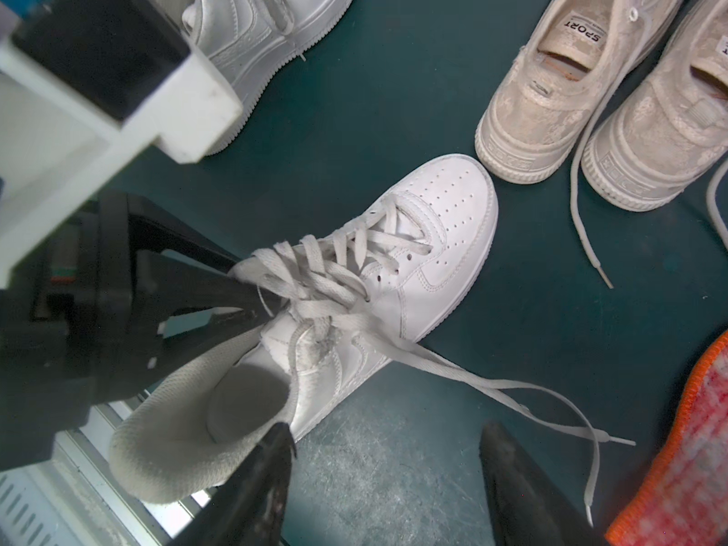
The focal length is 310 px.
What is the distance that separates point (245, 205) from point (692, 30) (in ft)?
1.254

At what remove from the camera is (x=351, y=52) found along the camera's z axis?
33.8cm

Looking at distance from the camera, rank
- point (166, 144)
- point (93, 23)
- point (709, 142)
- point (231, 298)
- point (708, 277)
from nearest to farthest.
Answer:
point (93, 23) → point (166, 144) → point (231, 298) → point (709, 142) → point (708, 277)

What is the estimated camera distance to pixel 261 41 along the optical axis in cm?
29.2

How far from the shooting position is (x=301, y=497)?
0.803 feet

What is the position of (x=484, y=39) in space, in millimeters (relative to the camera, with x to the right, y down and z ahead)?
(128, -230, 316)

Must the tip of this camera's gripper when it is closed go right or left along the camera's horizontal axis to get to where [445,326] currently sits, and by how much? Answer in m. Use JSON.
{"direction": "right", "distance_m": 0.065}

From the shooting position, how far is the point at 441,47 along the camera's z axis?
322 mm

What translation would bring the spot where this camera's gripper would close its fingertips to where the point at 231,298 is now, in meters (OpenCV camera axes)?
(-0.072, -0.038, 0.066)

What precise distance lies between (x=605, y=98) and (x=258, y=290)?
30.2 centimetres

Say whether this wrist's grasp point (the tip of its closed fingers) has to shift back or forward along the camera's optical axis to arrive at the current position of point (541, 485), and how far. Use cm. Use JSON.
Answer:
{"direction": "back", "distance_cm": 2.4}

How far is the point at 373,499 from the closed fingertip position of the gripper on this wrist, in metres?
0.181

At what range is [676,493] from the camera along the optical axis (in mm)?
200

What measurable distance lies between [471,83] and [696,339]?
0.927ft

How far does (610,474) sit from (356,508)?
189 millimetres

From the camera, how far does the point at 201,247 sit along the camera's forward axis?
0.154 metres

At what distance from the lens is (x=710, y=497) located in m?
0.194

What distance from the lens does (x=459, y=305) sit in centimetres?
25.9

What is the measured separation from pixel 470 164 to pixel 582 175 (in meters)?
0.117

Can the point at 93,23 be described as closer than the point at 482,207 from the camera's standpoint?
Yes

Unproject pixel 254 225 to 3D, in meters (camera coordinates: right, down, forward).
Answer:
(-0.107, -0.043, 0.305)

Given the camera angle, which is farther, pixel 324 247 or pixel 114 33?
pixel 324 247

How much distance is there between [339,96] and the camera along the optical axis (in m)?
0.326

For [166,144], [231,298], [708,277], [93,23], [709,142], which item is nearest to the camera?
[93,23]

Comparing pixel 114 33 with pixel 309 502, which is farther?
pixel 309 502

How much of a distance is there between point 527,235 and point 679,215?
0.412 ft

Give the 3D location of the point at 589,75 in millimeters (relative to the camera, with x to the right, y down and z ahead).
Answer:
(161, -131, 210)
